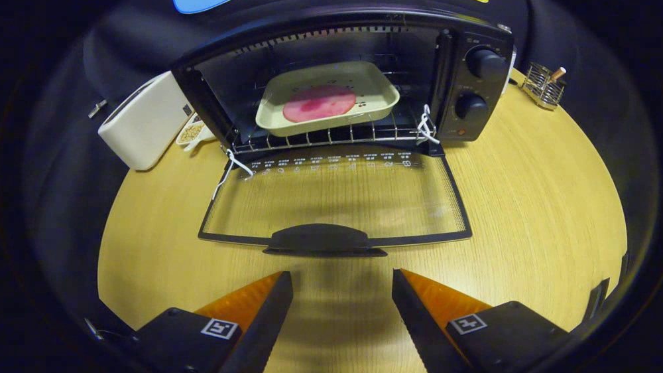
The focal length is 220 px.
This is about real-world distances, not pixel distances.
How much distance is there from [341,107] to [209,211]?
217 millimetres

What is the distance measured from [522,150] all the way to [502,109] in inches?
4.72

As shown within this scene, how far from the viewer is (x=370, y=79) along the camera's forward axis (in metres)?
0.238

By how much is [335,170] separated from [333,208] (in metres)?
0.054

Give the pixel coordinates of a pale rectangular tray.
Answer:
[372,84]

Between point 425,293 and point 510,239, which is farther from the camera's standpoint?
point 510,239

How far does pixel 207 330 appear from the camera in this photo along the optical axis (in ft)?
0.191

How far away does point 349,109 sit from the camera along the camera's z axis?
0.214 meters

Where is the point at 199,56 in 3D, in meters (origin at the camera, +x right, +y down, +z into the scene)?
(-0.121, -0.135, 0.133)

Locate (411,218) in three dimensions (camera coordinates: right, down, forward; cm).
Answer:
(8.1, 3.8, 20.9)

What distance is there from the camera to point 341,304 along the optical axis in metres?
0.174

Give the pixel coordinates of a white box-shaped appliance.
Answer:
[143,121]

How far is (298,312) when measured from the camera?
6.87 inches

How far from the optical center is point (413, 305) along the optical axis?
9.4 centimetres

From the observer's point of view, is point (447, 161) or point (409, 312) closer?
point (409, 312)

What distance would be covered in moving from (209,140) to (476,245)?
0.407 metres

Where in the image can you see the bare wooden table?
[538,208]

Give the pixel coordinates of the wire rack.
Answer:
(332, 136)

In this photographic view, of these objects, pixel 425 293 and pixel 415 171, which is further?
pixel 415 171

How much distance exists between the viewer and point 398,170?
0.803ft

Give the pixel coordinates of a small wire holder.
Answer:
[543,87]

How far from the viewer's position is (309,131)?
24.2 centimetres
